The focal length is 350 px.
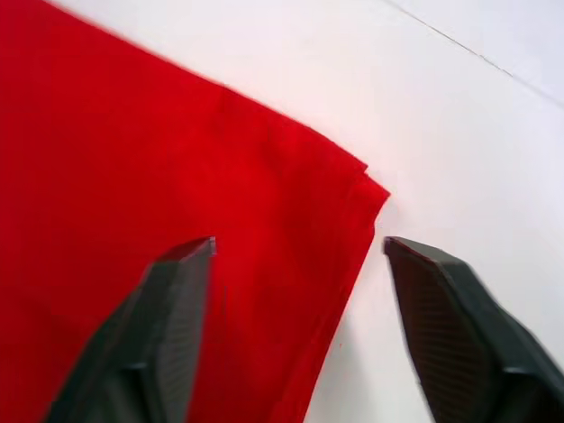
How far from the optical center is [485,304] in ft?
0.211

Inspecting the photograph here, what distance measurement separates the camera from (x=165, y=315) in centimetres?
6.1

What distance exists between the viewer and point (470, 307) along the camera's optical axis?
0.064 meters

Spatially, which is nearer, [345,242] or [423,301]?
[423,301]

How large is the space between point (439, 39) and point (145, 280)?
0.205 m

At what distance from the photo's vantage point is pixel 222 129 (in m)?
0.144

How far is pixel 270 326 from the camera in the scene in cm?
10.6

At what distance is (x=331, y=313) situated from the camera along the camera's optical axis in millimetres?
111

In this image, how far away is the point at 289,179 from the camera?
0.139m

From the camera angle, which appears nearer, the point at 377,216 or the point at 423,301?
the point at 423,301

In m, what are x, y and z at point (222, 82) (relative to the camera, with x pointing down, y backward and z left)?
(-0.058, -0.159, 0.027)

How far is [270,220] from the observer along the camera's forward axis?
0.130m

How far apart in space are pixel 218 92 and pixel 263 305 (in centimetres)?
9.1

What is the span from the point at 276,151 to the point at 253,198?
0.023 m

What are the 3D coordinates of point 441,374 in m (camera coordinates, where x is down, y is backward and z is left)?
(0.032, -0.070, -0.032)

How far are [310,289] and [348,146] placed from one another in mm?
67

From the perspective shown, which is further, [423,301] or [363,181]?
[363,181]

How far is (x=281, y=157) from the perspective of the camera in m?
0.142

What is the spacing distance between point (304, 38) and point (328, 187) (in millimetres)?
92

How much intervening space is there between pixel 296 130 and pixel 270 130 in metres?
0.011

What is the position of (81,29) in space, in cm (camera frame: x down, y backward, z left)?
(-8.5, -16.2, 9.3)
